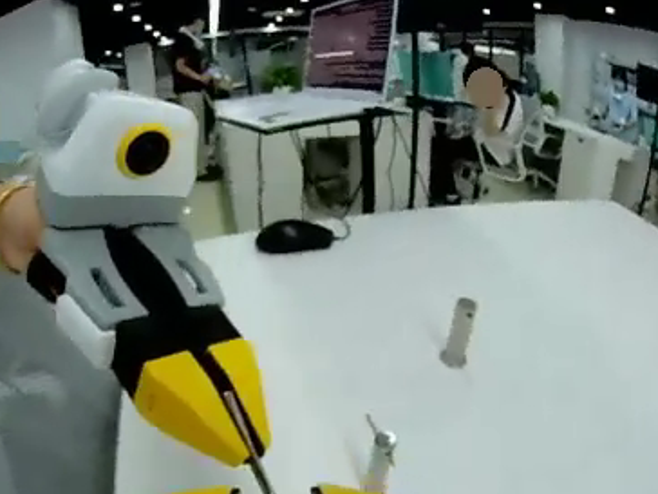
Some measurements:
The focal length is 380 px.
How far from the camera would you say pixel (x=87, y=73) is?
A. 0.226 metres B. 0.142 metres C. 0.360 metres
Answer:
B
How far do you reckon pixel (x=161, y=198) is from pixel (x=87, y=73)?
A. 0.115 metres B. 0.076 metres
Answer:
B
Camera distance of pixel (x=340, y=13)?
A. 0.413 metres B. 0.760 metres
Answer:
B
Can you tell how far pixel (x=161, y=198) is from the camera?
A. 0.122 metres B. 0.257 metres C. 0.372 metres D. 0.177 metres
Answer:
D
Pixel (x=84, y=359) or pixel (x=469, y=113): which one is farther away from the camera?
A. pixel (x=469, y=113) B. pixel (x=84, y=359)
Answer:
A
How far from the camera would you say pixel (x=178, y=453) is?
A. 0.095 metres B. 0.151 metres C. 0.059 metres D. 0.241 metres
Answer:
D
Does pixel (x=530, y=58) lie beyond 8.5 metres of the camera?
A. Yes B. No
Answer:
B
